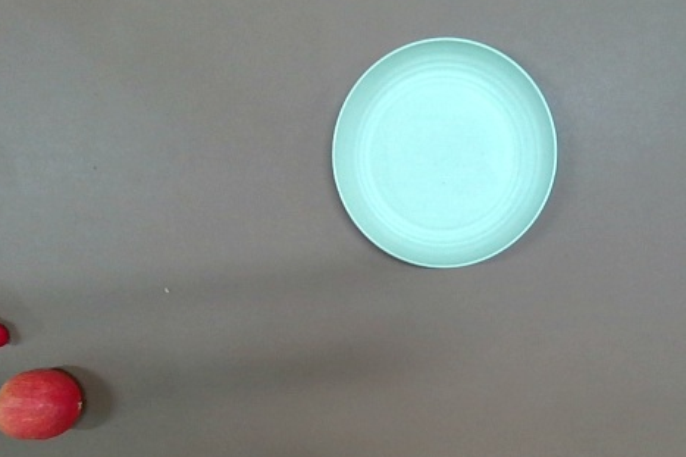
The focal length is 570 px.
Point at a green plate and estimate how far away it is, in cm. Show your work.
Position in the image: (442, 156)
Edge pixels: (444, 38), (444, 266)
Span in pixels = 266 - 38 = 228 px
Physical span ≈ 22.7 cm
Distance from the camera = focal length * physical span / span in pixels = 570 * 22.7 / 228 = 56.8 cm
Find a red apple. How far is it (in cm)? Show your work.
Position in the image: (38, 403)
Edge pixels: (38, 369), (38, 438)
Span in pixels = 438 - 369 = 69 px
Physical span ≈ 7.4 cm
Distance from the camera = focal length * physical span / span in pixels = 570 * 7.4 / 69 = 61.1 cm
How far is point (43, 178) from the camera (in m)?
0.609
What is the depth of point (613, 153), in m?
0.585
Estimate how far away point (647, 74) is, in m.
0.568
